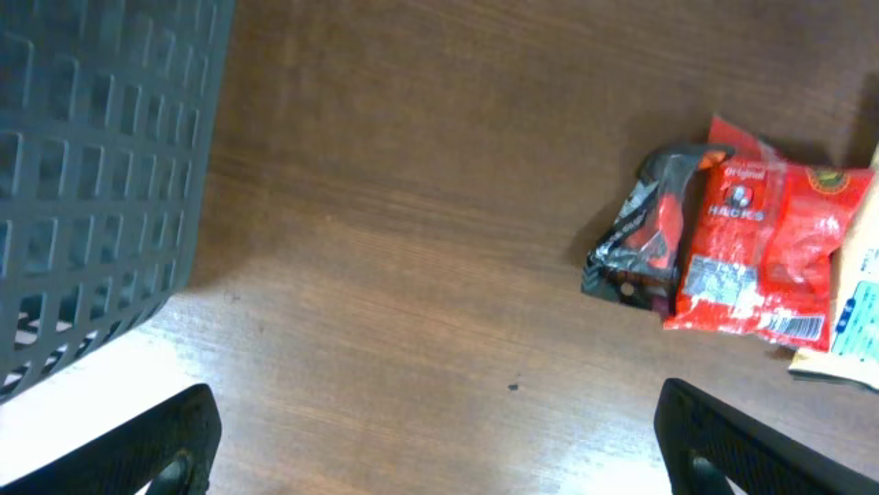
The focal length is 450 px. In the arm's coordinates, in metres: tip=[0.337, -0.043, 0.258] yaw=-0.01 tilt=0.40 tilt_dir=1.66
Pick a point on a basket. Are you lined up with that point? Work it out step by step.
Basket: at (95, 179)
Going straight down, the gripper lands at: (453, 269)
Offset right in the picture ≈ -0.190 m
Offset up in the picture ≈ 0.060 m
Picture right, in the arm's axes = (cos(yaw), sin(yaw)) = (cos(-0.01), sin(-0.01)) = (1.000, -0.010)
Picture up, in the arm's axes = (-sin(yaw), cos(yaw)) = (0.010, 1.000)
Move = offset right · picture right + offset up · picture up = -0.190 · (1.000, -0.010) + 0.060 · (0.010, 1.000) = (-0.189, 0.062) m
Goal = tip + move = (0.337, -0.043) + (-0.189, 0.062) = (0.148, 0.019) m
Distance to move = √((-0.189)² + 0.062²) = 0.199 m
Lined up (within 0.02 m)? 0.199 ≥ 0.02, so no
